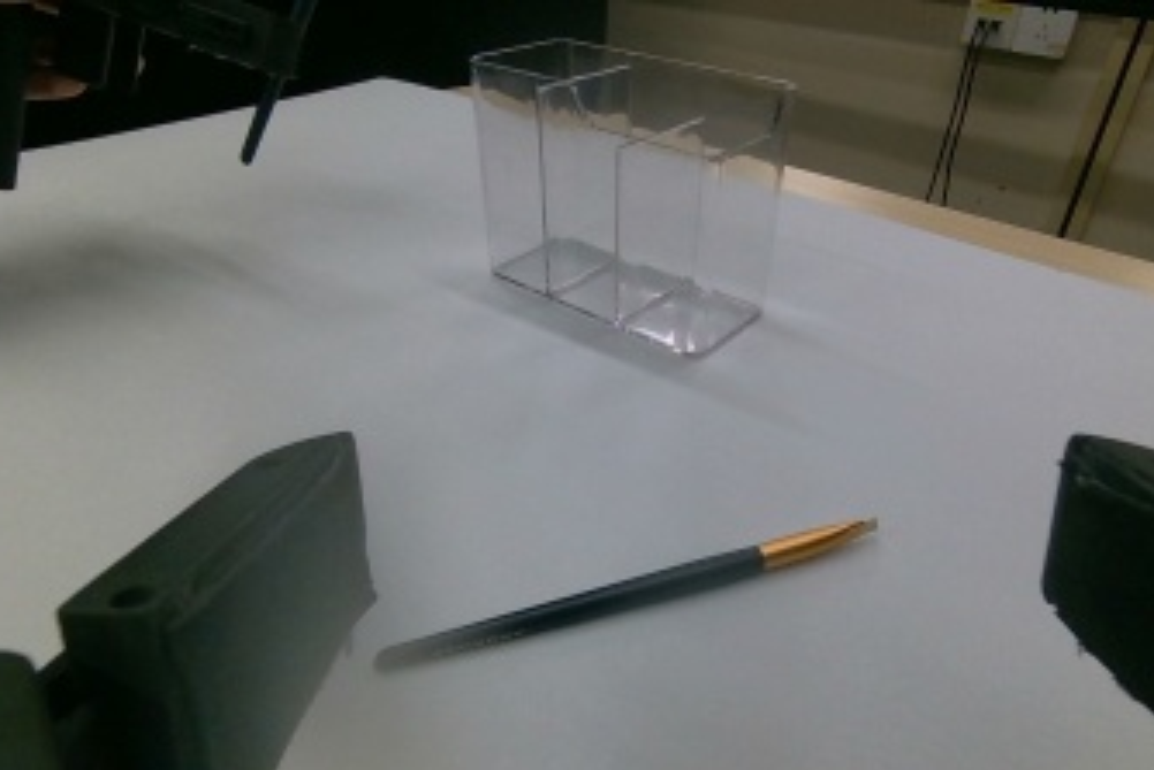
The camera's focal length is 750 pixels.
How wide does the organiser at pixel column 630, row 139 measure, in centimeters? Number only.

13.1

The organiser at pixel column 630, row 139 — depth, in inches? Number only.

10.9

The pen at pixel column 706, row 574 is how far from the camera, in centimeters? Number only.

21.4

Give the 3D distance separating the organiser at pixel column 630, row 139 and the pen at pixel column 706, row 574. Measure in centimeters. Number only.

16.2

